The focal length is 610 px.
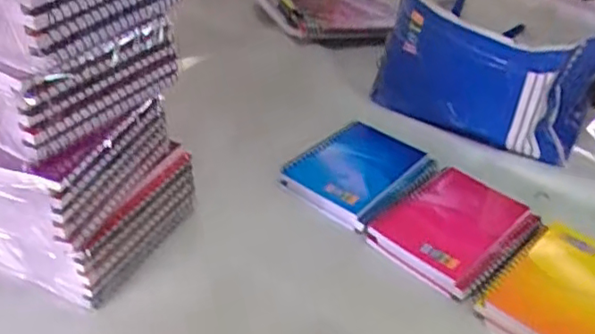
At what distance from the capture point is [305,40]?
2.354 feet

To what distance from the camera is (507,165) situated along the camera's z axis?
1.844ft

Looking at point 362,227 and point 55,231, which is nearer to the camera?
point 55,231

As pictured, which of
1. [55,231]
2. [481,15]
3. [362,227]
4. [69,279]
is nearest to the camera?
[55,231]

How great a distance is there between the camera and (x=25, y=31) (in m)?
0.300

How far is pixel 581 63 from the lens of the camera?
1.795 feet

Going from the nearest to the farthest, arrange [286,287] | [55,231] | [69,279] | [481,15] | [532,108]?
[55,231], [69,279], [286,287], [532,108], [481,15]

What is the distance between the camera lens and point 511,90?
0.539 m

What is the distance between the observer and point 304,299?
432mm

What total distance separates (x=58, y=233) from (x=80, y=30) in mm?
119

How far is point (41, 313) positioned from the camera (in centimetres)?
41.1

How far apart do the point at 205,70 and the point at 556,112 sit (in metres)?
0.378

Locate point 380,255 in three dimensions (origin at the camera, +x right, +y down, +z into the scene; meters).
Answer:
(0.063, 0.068, 0.467)

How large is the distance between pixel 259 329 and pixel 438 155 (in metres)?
0.249

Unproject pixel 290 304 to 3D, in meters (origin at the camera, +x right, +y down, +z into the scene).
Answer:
(-0.005, 0.097, 0.427)

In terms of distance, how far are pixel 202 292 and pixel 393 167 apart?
213mm

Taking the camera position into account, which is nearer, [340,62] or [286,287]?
[286,287]

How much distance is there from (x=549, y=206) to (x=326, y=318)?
0.243m

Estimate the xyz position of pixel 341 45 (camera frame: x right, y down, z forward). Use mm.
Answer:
(54, -147, 739)

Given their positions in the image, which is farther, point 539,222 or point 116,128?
point 539,222

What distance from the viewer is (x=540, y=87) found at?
0.530m

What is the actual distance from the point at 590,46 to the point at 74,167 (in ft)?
1.457

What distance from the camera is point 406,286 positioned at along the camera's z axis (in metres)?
0.444
